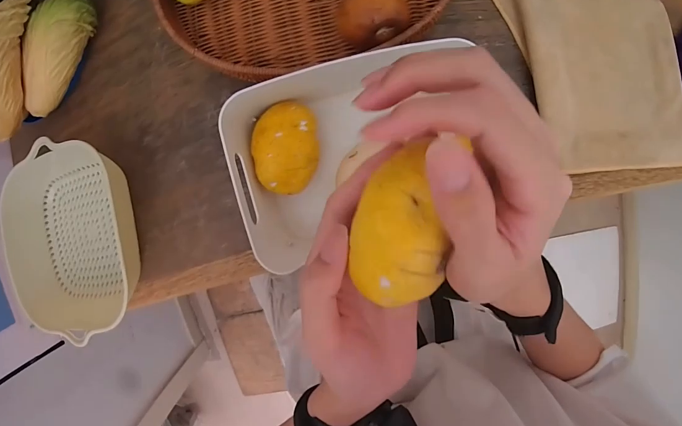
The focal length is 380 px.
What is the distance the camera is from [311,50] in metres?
0.40

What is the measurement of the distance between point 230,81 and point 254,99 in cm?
12.3

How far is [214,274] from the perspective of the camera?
0.44m

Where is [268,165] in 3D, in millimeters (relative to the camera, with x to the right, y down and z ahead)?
(-70, -47, 364)

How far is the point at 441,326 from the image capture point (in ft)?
1.22

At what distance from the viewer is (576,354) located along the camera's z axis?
11.49 inches

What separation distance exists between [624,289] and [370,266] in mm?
1493

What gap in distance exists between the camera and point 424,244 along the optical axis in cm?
16.3

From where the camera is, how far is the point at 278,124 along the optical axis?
0.35 m

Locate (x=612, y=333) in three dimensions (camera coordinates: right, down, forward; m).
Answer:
(1.099, 0.448, 1.204)

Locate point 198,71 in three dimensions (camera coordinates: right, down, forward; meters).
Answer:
(-0.169, -0.172, 0.409)

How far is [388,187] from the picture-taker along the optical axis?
0.16 m

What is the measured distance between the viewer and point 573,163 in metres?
0.38

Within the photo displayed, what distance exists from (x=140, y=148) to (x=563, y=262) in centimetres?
139.3

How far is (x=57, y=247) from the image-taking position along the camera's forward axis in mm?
442
